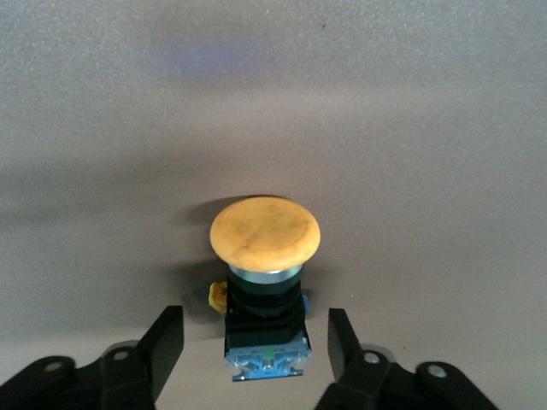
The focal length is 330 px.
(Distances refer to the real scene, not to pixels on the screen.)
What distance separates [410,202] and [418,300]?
61 millimetres

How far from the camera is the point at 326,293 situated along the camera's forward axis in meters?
0.16

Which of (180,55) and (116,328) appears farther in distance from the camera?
(116,328)

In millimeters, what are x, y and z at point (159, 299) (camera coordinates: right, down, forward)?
(-54, 42, 152)

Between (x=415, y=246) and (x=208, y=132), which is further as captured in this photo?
(x=415, y=246)

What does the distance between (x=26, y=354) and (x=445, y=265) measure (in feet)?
0.69

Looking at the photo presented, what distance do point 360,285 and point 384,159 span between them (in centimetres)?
6.6

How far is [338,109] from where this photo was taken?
0.383 ft

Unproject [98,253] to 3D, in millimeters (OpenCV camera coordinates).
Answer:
(-73, 18, 136)

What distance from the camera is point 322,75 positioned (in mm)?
110

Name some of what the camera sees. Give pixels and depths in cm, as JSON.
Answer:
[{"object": "button", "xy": [266, 286], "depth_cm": 12.2}]

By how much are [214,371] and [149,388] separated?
10.3 centimetres

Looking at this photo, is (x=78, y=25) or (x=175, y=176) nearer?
(x=78, y=25)

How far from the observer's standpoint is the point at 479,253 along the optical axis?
0.523 feet

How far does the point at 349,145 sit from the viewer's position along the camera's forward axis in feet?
0.41

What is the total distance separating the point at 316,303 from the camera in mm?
164

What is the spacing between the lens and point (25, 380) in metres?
0.10

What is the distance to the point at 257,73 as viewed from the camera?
4.24 inches
